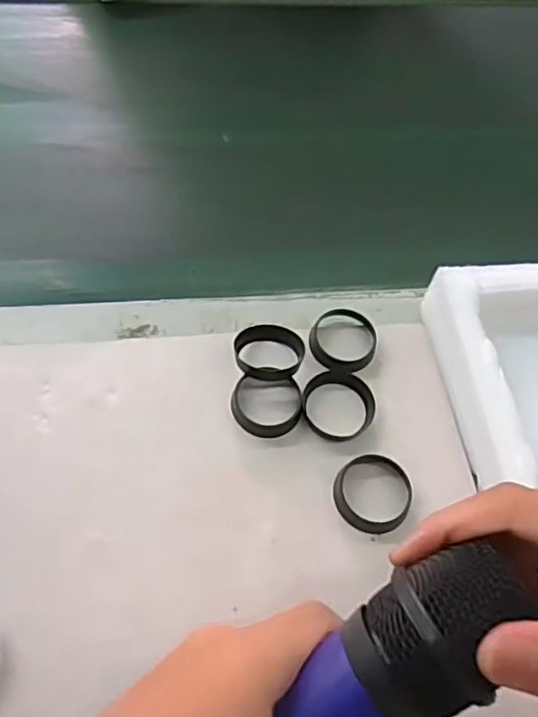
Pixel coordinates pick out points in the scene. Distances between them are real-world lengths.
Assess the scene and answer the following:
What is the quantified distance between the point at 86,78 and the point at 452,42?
1.193ft

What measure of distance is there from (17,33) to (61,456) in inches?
18.50

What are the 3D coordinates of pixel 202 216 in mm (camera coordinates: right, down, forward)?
(-71, -152, 647)

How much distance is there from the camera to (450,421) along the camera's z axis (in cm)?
37.5

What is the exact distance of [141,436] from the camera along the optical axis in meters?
0.35

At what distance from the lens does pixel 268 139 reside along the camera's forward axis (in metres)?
0.65

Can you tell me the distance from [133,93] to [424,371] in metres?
0.42

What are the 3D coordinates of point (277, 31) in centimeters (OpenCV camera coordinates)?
(1.0, -34.6, 63.8)

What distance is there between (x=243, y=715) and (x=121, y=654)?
0.11m

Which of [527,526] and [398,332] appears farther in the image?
[398,332]

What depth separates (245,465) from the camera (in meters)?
0.35

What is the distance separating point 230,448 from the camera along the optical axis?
356 mm

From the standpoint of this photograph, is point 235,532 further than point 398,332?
No

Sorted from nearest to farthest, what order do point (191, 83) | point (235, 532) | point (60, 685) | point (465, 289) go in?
point (60, 685) < point (235, 532) < point (465, 289) < point (191, 83)

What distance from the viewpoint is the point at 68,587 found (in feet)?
1.01

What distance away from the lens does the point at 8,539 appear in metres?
0.32

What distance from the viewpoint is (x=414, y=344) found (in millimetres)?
403

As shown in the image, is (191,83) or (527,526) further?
(191,83)

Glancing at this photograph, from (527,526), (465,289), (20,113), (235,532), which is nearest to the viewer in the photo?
(527,526)

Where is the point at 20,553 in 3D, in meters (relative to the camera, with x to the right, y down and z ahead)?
(-0.130, 0.102, 0.318)

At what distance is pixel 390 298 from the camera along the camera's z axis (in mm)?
425

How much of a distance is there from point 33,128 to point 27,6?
0.16m

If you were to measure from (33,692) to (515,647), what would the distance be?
0.726 ft
